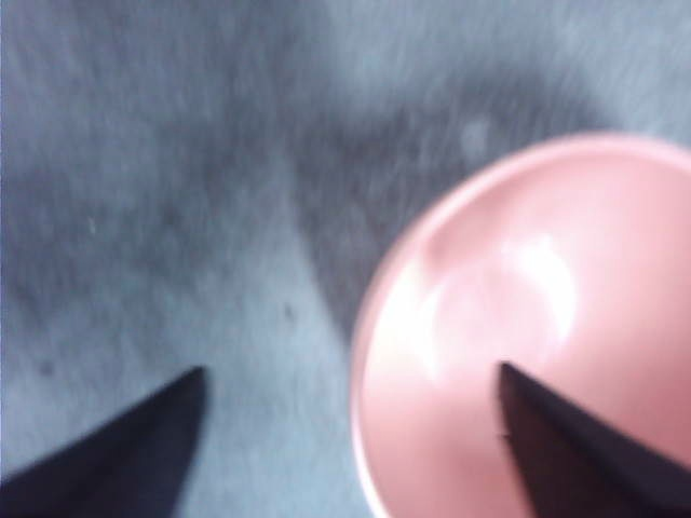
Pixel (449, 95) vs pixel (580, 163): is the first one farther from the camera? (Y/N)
Y
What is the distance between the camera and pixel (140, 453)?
9.0 cm
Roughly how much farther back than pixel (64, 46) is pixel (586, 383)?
2.5 cm
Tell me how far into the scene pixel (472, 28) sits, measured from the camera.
16.1 cm
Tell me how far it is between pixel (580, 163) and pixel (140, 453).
11.9 cm
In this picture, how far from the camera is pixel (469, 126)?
16.4 cm
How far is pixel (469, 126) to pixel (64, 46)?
12.5 cm
